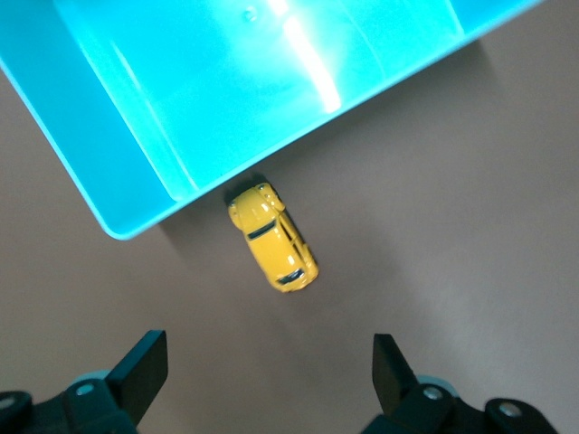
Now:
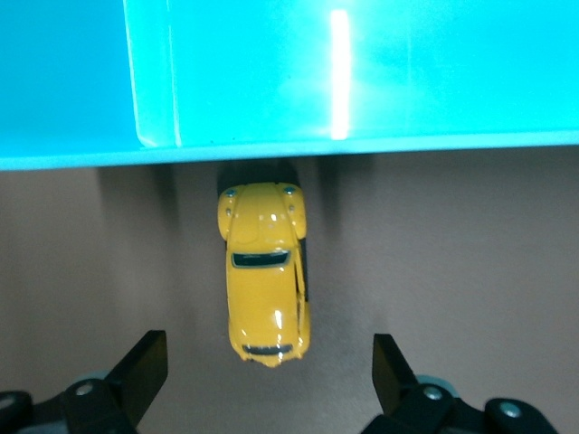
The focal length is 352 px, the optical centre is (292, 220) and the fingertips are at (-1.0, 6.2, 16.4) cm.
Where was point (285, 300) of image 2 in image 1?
[285, 246]
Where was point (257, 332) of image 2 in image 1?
[281, 271]
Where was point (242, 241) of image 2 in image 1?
[249, 226]
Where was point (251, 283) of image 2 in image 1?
[262, 245]
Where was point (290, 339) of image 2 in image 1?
[300, 266]
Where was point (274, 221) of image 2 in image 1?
[261, 208]
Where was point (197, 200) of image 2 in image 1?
[217, 216]
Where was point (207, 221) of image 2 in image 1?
[227, 225]
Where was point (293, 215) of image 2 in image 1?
[269, 199]
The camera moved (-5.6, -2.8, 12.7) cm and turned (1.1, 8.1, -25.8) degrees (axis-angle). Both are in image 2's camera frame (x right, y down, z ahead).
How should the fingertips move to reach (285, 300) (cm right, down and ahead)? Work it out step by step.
Match in image 1: (285, 246)
Lens distortion: small
Without the rotation = (285, 246) rotated by (-1.1, -8.1, 25.8) degrees = (224, 236)
Disparity in y = 236 - 300 = -64 px
Pixels from centre = 236 - 220 = 16 px
Depth = (focal length × move down - pixels from centre × move ahead) / disparity = (352 × (-2.8) - 16 × 12.7) / (-64) = (-985.6 - 203.2) / (-64) = -1188.8 / (-64) = 18.6 cm
Right of the camera = (x - centre x) × depth / focal length = (285 - 292) × 18.6 / 352 = -0.4 cm
Down from the camera = (y - centre y) × depth / focal length = (300 - 220) × 18.6 / 352 = 4.2 cm
From the fingertips = (right, down, depth) - fingertips = (-0.4, 4.2, 18.6) - (-1.0, 6.2, 16.4) = (0.6, -2.0, 2.2) cm
Between the fingers? no
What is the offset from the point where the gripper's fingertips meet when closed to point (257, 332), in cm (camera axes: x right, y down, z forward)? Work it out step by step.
Match in image 1: (281, 271)
Lens distortion: small
Without the rotation = (281, 271) rotated by (-1.1, -8.1, 25.8) degrees = (209, 257)
Disparity in y = 257 - 332 = -75 px
Pixels from centre = 257 - 220 = 37 px
Depth = (focal length × move down - pixels from centre × move ahead) / disparity = (352 × (-2.8) - 37 × 12.7) / (-75) = (-985.6 - 469.9) / (-75) = -1455.5 / (-75) = 19.4 cm
Right of the camera = (x - centre x) × depth / focal length = (257 - 292) × 19.4 / 352 = -1.9 cm
Down from the camera = (y - centre y) × depth / focal length = (332 - 220) × 19.4 / 352 = 6.2 cm
From the fingertips = (right, down, depth) - fingertips = (-1.9, 6.2, 19.4) - (-1.0, 6.2, 16.4) = (-0.9, 0.0, 3.0) cm
Between the fingers? no
